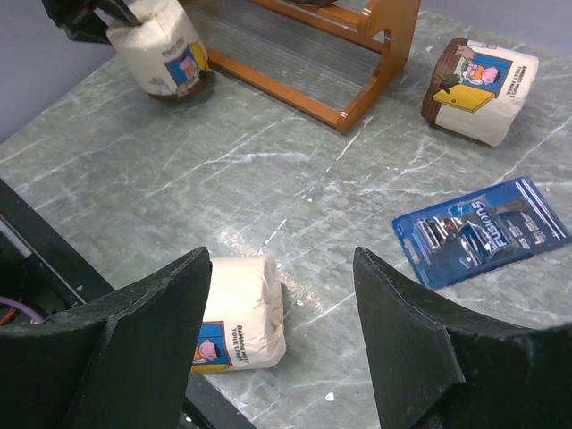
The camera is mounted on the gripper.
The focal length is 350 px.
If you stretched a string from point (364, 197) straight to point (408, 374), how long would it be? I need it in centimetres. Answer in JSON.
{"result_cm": 41.6}

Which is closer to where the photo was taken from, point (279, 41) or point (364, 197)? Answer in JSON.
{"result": "point (364, 197)"}

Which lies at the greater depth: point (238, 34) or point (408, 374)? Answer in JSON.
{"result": "point (238, 34)"}

